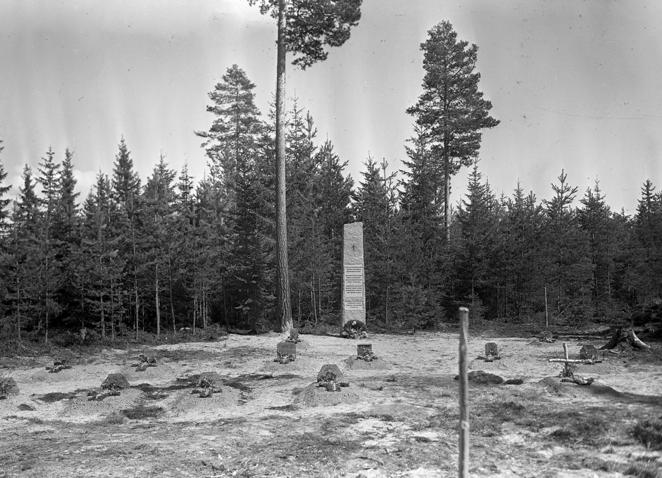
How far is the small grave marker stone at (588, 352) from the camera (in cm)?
864.8
